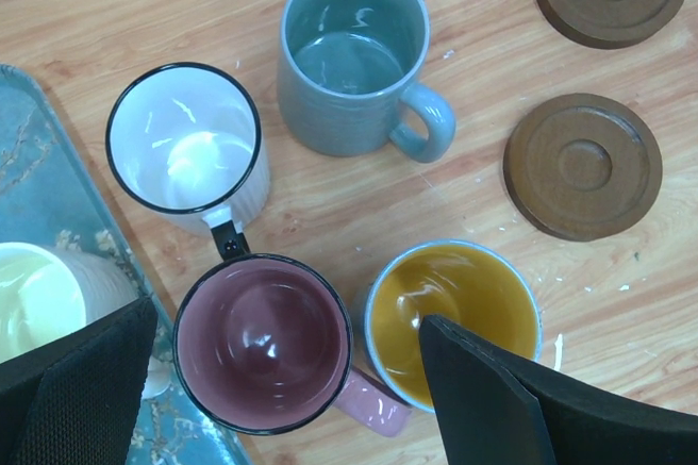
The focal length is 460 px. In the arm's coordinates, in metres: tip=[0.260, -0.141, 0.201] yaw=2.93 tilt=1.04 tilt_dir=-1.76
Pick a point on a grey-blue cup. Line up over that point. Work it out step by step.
Grey-blue cup: at (352, 64)
Going straight down, the gripper lands at: (300, 327)
Gap right in the image: about 0.039 m
Gap up in the image: about 0.200 m
Image right, in the arm's axes = (cos(yaw), sin(yaw)) = (cos(2.93), sin(2.93)) = (-0.978, 0.210)
Image up, in the arm's axes = (-sin(yaw), cos(yaw)) = (-0.210, -0.978)
Move = gap right * image right + gap up * image up = 0.039 * (-0.978, 0.210) + 0.200 * (-0.210, -0.978) = (-0.080, -0.187) m
Goal = tip + move = (0.260, -0.141) + (-0.080, -0.187) = (0.180, -0.328) m
Distance to move = sqrt((-0.080)^2 + (-0.187)^2) = 0.203 m
Lined up before the move (within 0.02 m)? 0.203 >= 0.02, so no
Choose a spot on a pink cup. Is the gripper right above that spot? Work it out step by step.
Pink cup: at (263, 343)
Going straight down, the gripper lands at: (300, 327)
Gap right in the image: about -0.026 m
Gap up in the image: about -0.012 m
Image right, in the arm's axes = (cos(yaw), sin(yaw)) = (cos(2.93), sin(2.93)) = (-0.978, 0.210)
Image up, in the arm's axes = (-sin(yaw), cos(yaw)) = (-0.210, -0.978)
Move = gap right * image right + gap up * image up = -0.026 * (-0.978, 0.210) + (-0.012) * (-0.210, -0.978) = (0.028, 0.006) m
Goal = tip + move = (0.260, -0.141) + (0.028, 0.006) = (0.288, -0.135) m
Distance to move = sqrt(0.028^2 + 0.006^2) = 0.029 m
Lined up (within 0.02 m)? 0.029 >= 0.02, so no
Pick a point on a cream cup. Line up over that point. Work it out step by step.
Cream cup: at (10, 309)
Going straight down, the gripper lands at: (300, 327)
Gap right in the image: about -0.200 m
Gap up in the image: about 0.009 m
Image right, in the arm's axes = (cos(yaw), sin(yaw)) = (cos(2.93), sin(2.93)) = (-0.978, 0.210)
Image up, in the arm's axes = (-sin(yaw), cos(yaw)) = (-0.210, -0.978)
Move = gap right * image right + gap up * image up = -0.200 * (-0.978, 0.210) + 0.009 * (-0.210, -0.978) = (0.194, -0.051) m
Goal = tip + move = (0.260, -0.141) + (0.194, -0.051) = (0.454, -0.192) m
Distance to move = sqrt(0.194^2 + (-0.051)^2) = 0.201 m
Lined up before the move (within 0.02 m)? 0.201 >= 0.02, so no
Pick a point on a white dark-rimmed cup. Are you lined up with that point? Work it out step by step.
White dark-rimmed cup: at (185, 138)
Going straight down, the gripper lands at: (300, 327)
Gap right in the image: about -0.078 m
Gap up in the image: about 0.124 m
Image right, in the arm's axes = (cos(yaw), sin(yaw)) = (cos(2.93), sin(2.93)) = (-0.978, 0.210)
Image up, in the arm's axes = (-sin(yaw), cos(yaw)) = (-0.210, -0.978)
Move = gap right * image right + gap up * image up = -0.078 * (-0.978, 0.210) + 0.124 * (-0.210, -0.978) = (0.050, -0.138) m
Goal = tip + move = (0.260, -0.141) + (0.050, -0.138) = (0.310, -0.279) m
Distance to move = sqrt(0.050^2 + (-0.138)^2) = 0.147 m
Lined up (within 0.02 m)? 0.147 >= 0.02, so no
